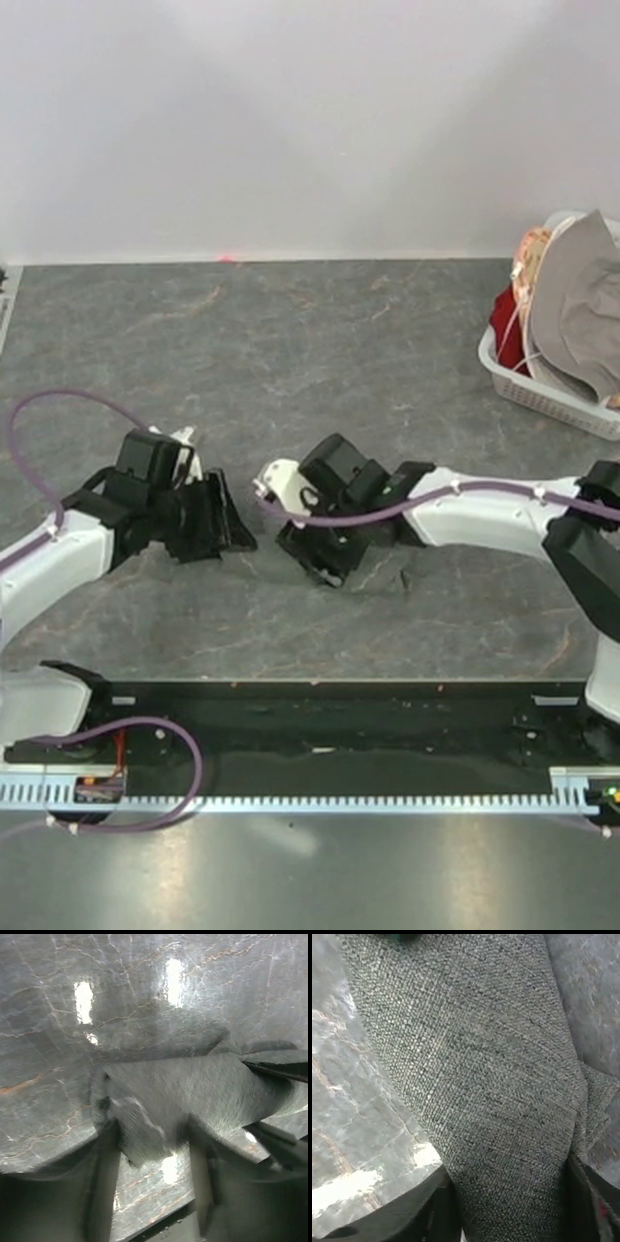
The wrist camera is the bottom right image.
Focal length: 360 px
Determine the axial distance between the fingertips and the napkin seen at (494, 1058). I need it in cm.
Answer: 0.6
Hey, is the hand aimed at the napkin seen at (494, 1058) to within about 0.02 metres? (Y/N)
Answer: N
